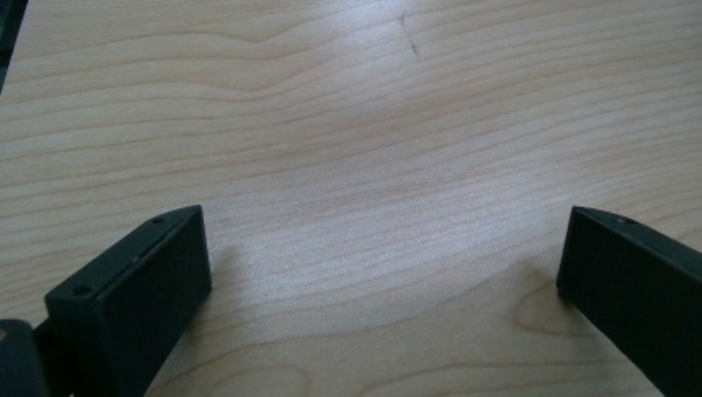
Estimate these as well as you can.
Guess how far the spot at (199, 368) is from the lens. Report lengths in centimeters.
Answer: 9.0 centimeters
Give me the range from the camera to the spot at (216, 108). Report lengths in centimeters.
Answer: 12.5 centimeters
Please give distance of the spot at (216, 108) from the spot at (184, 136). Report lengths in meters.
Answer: 0.015 meters
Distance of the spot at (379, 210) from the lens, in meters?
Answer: 0.108 meters
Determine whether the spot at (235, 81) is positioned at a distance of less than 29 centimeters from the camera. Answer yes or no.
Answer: yes
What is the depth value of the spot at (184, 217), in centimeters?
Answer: 7.7 centimeters
